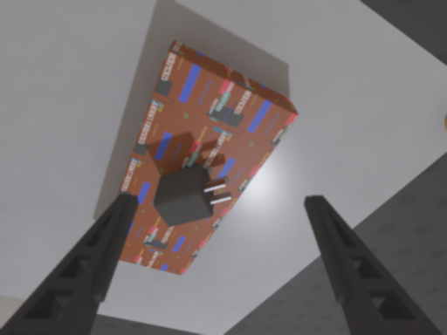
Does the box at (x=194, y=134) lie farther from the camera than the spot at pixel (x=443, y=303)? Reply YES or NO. NO
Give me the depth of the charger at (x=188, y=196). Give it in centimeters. 17.7
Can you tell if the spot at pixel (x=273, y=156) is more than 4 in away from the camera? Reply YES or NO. YES
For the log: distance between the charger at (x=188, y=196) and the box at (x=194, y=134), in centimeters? 4.4
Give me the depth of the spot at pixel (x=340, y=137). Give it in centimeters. 22.5
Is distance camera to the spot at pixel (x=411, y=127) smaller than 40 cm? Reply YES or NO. YES
